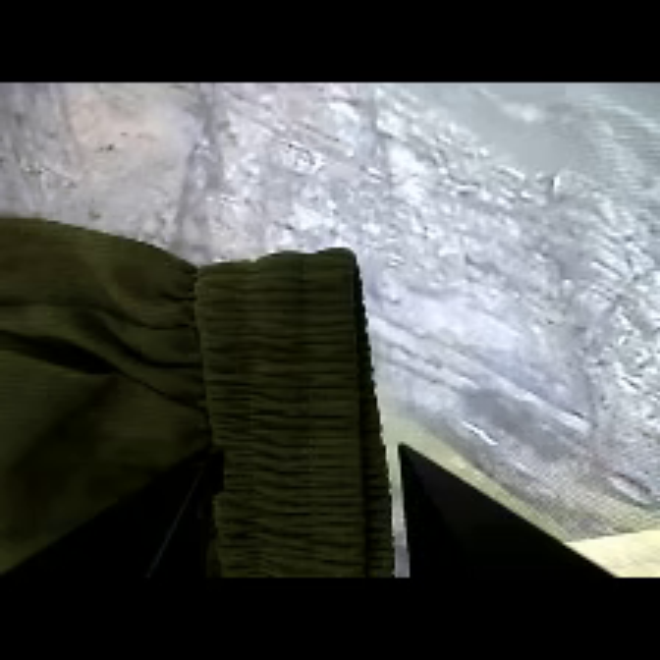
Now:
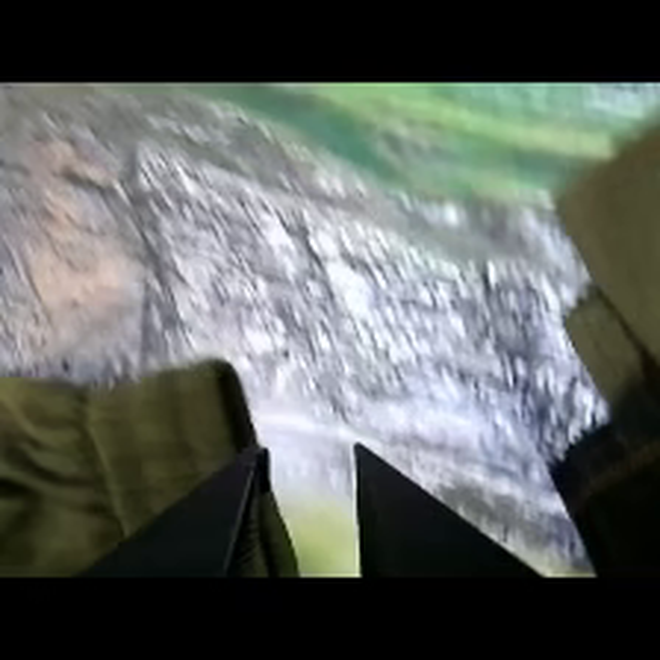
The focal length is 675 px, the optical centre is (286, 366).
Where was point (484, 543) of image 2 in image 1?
on the gripper
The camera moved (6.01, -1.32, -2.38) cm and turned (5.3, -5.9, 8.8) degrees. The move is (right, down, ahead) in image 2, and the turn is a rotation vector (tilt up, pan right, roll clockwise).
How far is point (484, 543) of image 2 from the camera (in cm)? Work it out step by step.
Same point in image 1: it moves with the camera, so can't triangulate
Estimated depth ≈ 11.4 cm
